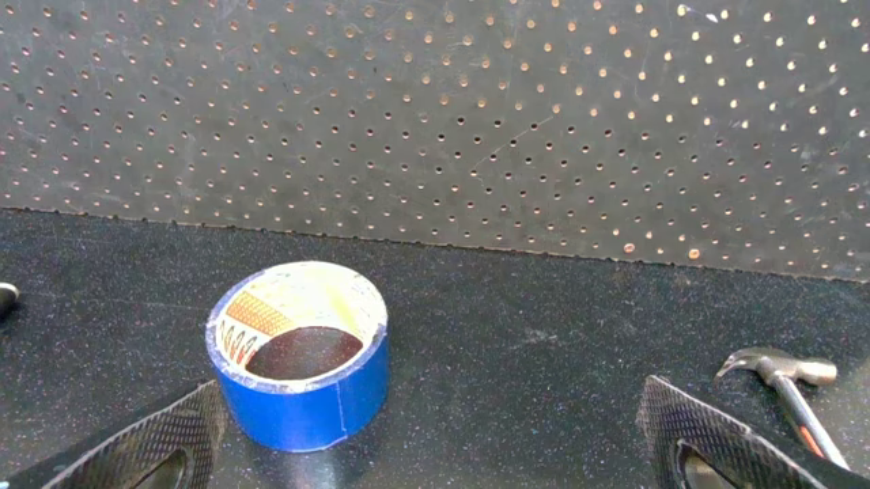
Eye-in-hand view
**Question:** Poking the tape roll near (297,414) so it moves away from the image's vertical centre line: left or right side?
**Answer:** Right.

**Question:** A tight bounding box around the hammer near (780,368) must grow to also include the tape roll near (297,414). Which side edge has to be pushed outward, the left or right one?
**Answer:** Left.

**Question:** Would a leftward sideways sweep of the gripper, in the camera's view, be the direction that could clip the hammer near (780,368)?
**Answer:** No.

